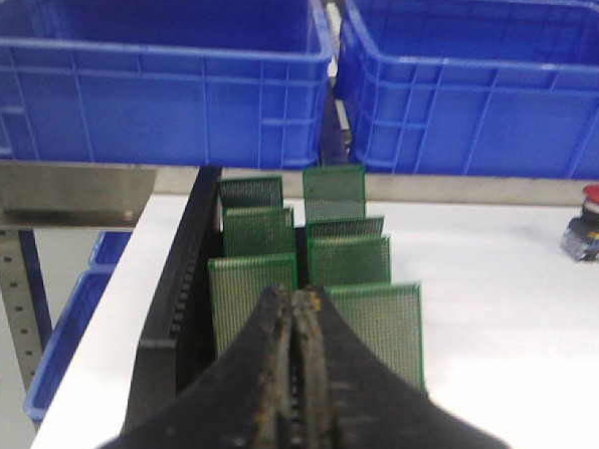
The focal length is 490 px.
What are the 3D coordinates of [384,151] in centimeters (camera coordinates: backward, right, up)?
(-60.3, 10.3, 8.9)

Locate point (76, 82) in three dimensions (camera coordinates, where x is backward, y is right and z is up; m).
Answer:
(-0.540, -0.244, 0.155)

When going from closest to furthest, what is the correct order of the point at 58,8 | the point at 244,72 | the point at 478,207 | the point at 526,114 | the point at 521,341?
the point at 521,341, the point at 244,72, the point at 526,114, the point at 478,207, the point at 58,8

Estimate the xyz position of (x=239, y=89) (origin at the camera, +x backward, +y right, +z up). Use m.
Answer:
(-0.555, -0.067, 0.152)

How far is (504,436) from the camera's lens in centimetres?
35.1

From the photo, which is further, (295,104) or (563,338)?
(295,104)

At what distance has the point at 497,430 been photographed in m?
0.36

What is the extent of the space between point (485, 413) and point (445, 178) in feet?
1.06

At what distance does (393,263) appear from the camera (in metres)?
0.53

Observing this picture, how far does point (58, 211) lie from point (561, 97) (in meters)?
0.62

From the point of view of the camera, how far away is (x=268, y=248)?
0.42 metres

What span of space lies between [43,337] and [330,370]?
0.92 meters

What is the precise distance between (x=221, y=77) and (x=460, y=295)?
1.115 feet

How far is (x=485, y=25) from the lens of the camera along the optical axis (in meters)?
0.81

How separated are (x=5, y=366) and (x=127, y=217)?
85.9 cm

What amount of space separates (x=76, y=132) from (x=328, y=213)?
0.32m

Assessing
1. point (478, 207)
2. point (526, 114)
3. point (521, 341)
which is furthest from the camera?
point (478, 207)

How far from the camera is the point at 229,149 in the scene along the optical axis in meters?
0.60

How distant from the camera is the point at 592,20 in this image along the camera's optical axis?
0.80 m

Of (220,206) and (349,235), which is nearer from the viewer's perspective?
(349,235)

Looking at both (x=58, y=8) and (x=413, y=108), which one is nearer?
(x=413, y=108)

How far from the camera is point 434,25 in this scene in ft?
2.65

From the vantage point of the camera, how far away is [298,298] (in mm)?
112
